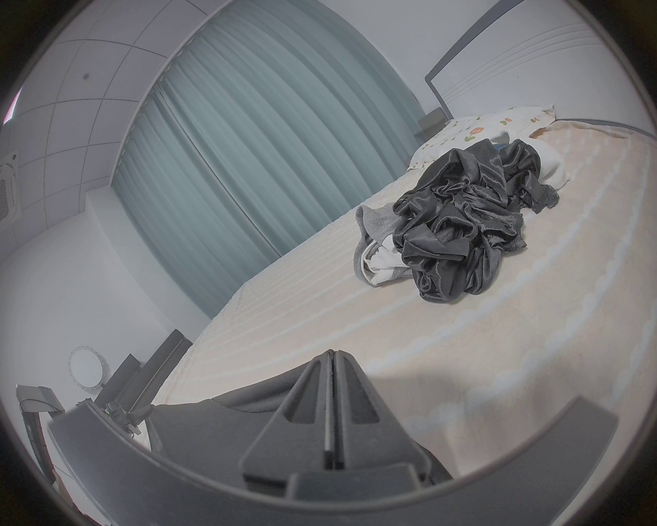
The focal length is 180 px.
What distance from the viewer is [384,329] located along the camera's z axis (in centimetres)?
22.2

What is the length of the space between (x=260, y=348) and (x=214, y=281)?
1.900 m

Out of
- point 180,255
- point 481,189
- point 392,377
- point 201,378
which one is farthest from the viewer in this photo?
point 180,255

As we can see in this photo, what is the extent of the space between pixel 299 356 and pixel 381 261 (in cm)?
21.0

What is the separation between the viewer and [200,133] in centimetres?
116.3

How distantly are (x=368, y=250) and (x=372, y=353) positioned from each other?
0.170 meters

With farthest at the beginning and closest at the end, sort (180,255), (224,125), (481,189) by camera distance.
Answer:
(180,255) > (224,125) > (481,189)

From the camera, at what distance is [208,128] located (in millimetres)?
1149

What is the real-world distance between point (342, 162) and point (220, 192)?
3.699 feet

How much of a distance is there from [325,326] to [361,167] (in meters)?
1.318

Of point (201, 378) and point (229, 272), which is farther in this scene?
point (229, 272)

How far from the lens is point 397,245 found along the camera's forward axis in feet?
0.751

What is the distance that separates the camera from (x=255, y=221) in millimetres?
1520

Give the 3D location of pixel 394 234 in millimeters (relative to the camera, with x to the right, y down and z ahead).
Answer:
(89, -38, 228)

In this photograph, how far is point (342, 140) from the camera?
119.4 cm

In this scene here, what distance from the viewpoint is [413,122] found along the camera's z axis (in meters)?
1.081

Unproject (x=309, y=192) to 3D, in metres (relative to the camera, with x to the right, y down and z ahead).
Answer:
(-0.153, -0.573, 1.382)

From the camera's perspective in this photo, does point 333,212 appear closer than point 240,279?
Yes

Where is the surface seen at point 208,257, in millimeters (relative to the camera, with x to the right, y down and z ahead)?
(-1314, -64, 1724)

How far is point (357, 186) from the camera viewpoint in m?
1.332

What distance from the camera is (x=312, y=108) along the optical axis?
3.589 feet

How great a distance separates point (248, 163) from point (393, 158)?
119.1cm

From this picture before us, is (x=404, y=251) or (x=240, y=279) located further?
(x=240, y=279)
